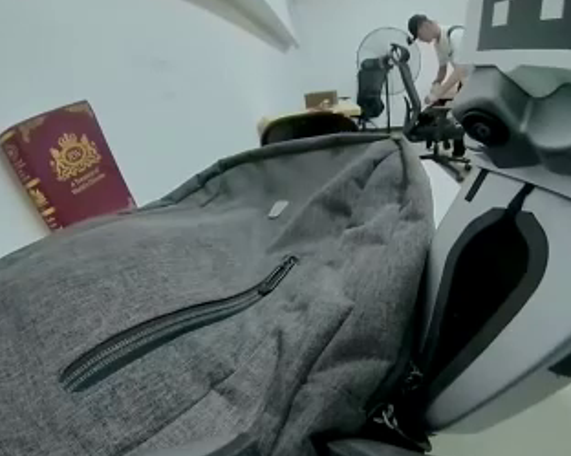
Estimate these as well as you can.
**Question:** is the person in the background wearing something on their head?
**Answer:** yes, they have a dark cap on.

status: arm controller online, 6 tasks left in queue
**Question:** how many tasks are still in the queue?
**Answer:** there are 6 tasks left in the queue.

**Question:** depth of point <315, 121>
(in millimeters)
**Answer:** 1299 mm

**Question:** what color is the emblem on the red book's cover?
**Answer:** the emblem on the cover is gold.

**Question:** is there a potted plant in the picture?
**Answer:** no, there isn't one

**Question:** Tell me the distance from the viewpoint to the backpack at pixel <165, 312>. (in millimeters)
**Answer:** 122 mm

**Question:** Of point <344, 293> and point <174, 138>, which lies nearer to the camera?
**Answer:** Point <344, 293>

